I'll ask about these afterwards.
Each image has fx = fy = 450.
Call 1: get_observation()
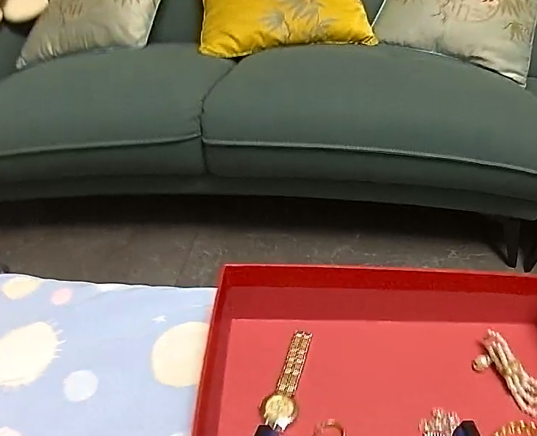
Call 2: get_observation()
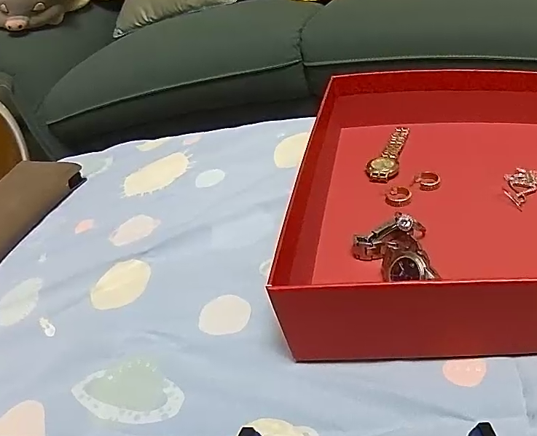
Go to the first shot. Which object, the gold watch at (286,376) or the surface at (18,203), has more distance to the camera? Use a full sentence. Comparing the gold watch at (286,376) with the surface at (18,203), the object at greater depth is the surface at (18,203).
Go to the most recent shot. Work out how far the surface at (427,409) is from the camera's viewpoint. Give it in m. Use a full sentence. Judging by eye, the surface at (427,409) is 0.163 meters from the camera.
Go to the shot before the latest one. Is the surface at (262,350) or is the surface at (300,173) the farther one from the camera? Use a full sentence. Looking at the surface at (262,350) and the surface at (300,173), the one further back is the surface at (300,173).
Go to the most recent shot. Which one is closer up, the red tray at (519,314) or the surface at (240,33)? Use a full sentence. Between the red tray at (519,314) and the surface at (240,33), the one closer to the camera is the red tray at (519,314).
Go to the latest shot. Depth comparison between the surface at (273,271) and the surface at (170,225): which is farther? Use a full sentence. As for the surface at (273,271) and the surface at (170,225), the farther away is the surface at (170,225).
